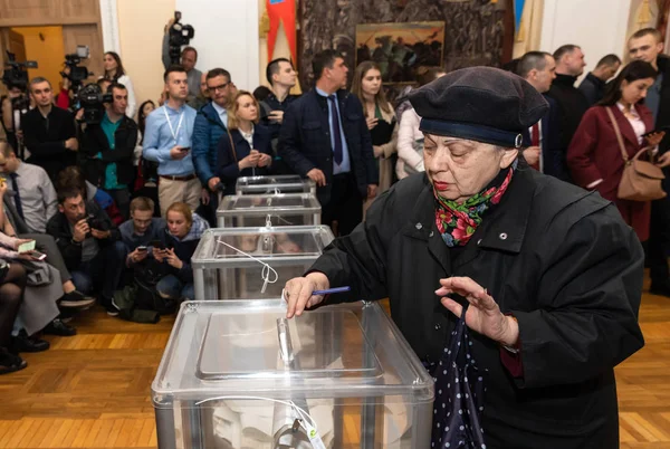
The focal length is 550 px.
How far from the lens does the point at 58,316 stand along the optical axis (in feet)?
10.8

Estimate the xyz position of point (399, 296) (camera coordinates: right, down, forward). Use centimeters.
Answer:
(14, 15, 117)

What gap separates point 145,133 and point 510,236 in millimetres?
3311

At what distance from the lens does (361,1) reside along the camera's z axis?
6027 millimetres

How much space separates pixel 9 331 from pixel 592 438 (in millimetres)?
2795

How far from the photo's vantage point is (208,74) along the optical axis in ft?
12.4

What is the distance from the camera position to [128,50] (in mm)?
6078

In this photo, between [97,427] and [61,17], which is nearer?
[97,427]

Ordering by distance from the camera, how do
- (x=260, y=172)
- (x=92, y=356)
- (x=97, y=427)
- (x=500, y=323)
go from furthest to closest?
(x=260, y=172), (x=92, y=356), (x=97, y=427), (x=500, y=323)

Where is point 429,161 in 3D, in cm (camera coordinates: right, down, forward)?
(17, -12, 101)

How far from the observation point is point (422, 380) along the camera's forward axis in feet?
2.72

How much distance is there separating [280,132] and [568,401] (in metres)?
2.60

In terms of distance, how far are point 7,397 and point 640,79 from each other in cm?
362

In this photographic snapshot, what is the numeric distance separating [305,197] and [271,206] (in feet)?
0.72

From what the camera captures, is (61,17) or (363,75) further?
(61,17)

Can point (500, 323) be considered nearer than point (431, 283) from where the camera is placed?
Yes

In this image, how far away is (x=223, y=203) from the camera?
2.39m

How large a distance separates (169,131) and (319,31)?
114 inches

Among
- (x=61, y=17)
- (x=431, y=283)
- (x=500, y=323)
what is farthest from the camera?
(x=61, y=17)

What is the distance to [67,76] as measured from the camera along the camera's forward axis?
4648 mm

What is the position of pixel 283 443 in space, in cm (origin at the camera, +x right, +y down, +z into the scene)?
(-8, 34, 85)

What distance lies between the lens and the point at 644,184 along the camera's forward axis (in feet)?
10.5

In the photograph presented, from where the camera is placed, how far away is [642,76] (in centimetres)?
305
